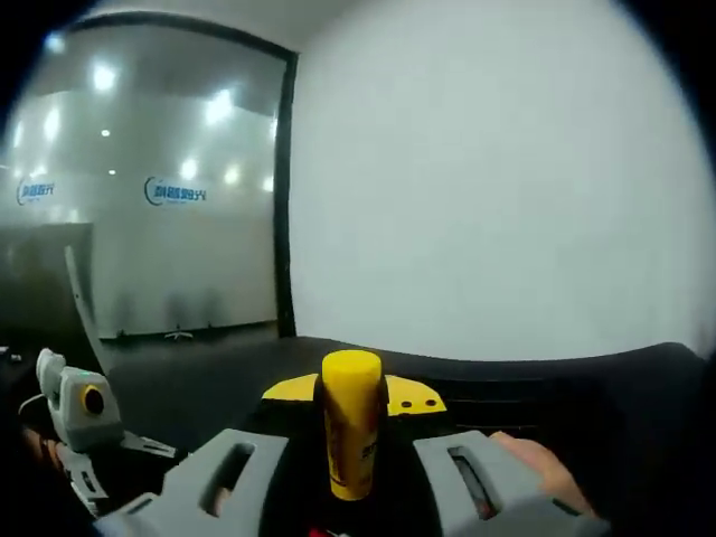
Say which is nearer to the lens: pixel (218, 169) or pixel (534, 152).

It looks like pixel (534, 152) is nearer.

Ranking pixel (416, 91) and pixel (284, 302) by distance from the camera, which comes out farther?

It would be pixel (284, 302).

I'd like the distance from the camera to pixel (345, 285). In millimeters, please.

700 millimeters from the camera.

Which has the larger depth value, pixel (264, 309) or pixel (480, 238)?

That would be pixel (264, 309).

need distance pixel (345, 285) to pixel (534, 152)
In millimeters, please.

The distance is about 612 millimeters.

